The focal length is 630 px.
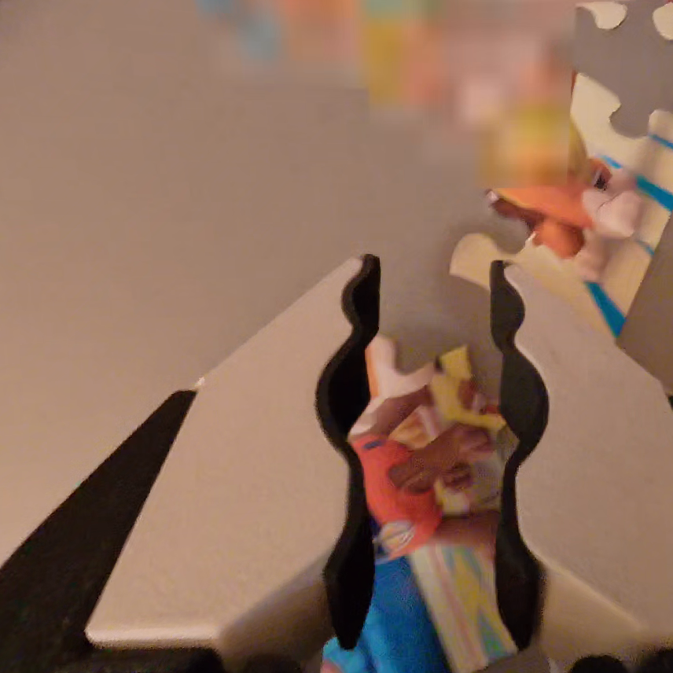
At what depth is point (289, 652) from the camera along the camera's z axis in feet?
0.231

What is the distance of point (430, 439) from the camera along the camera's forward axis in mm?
188

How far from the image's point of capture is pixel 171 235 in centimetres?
20.0

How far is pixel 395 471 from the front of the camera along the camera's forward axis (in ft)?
0.613

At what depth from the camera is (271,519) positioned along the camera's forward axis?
0.256ft

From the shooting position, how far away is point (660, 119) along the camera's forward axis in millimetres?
208
